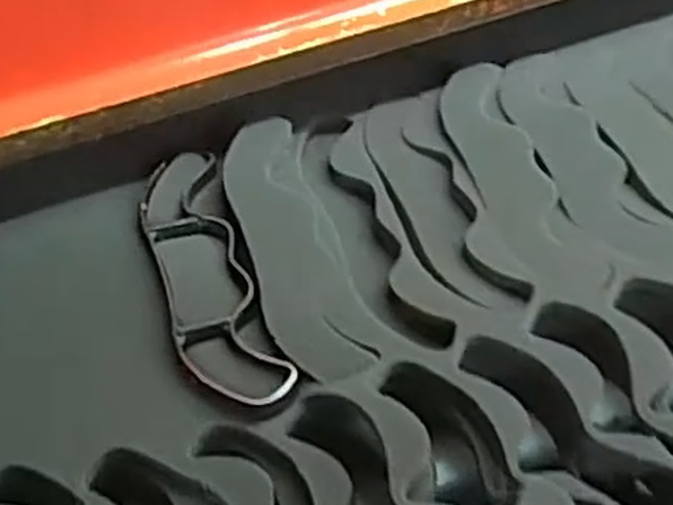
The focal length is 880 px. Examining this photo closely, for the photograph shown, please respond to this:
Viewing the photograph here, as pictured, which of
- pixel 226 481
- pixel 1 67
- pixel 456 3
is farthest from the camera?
pixel 456 3

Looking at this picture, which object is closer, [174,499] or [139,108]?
[174,499]

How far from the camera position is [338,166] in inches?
23.83

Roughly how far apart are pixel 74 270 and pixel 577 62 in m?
0.387

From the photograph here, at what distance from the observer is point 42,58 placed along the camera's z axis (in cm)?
52.6

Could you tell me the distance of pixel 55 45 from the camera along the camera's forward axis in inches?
20.63

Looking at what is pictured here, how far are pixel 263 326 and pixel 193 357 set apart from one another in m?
0.044

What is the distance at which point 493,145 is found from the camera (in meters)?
0.604

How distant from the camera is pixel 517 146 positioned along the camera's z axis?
603 mm

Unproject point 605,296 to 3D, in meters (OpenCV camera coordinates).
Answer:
(0.164, 0.027, 0.536)

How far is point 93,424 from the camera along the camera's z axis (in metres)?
0.498

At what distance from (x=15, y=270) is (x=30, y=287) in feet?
0.062

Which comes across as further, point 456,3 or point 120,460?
point 456,3

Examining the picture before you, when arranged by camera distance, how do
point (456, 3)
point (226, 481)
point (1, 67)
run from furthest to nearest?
point (456, 3) → point (1, 67) → point (226, 481)

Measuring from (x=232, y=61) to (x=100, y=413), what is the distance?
233mm

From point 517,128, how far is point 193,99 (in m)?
0.223

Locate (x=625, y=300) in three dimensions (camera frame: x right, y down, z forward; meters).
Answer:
(0.177, 0.029, 0.540)

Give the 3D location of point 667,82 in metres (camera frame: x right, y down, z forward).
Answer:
(0.238, -0.123, 0.632)

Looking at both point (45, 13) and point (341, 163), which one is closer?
point (45, 13)

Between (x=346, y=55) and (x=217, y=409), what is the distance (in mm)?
250

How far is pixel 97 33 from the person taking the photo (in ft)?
1.734

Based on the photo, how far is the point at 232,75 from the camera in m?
0.568

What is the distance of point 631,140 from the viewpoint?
60.0 cm
